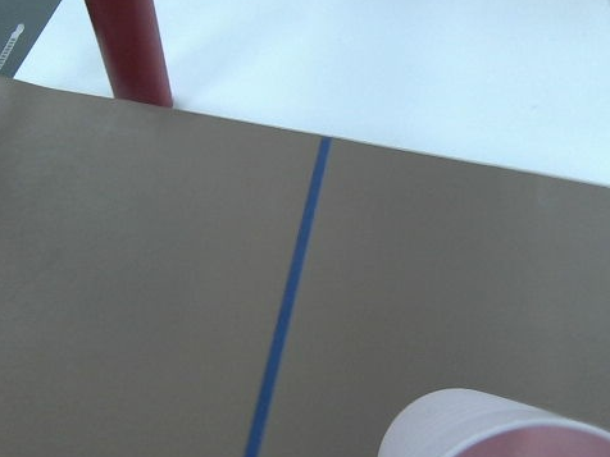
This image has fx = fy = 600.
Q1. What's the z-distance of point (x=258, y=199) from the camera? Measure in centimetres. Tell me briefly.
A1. I'd estimate 53.6cm.

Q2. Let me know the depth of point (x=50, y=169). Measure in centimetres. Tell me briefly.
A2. Close to 54.0cm.

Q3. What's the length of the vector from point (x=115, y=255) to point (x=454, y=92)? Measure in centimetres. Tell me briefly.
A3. About 48.1cm, straight-line.

